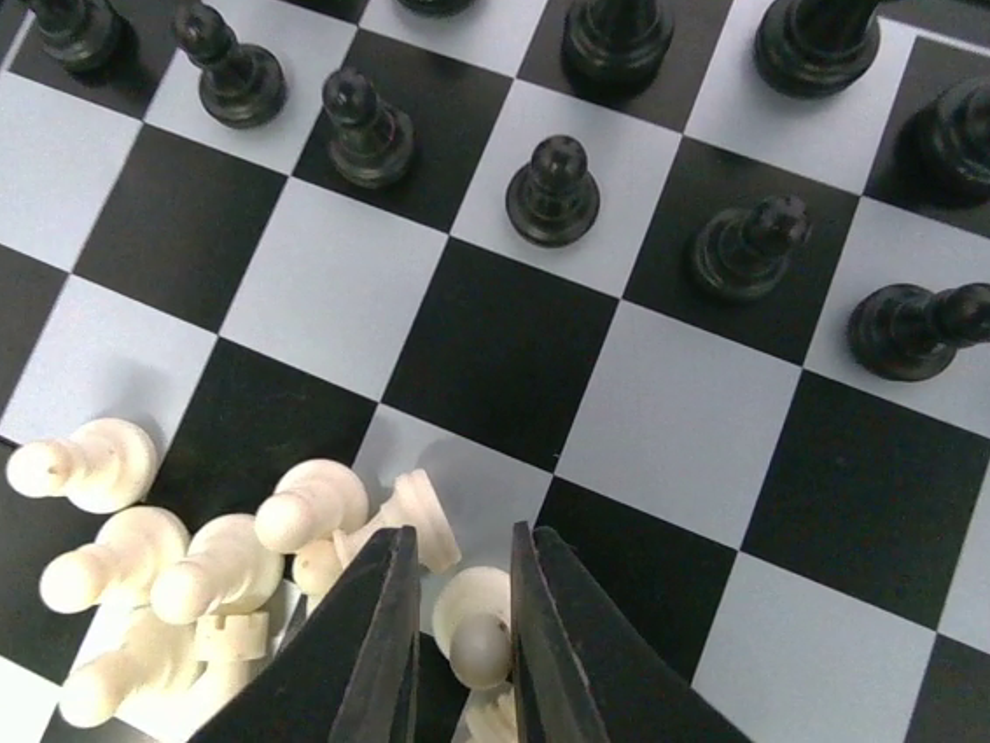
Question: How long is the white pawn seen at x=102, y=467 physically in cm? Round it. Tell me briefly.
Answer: close to 2cm

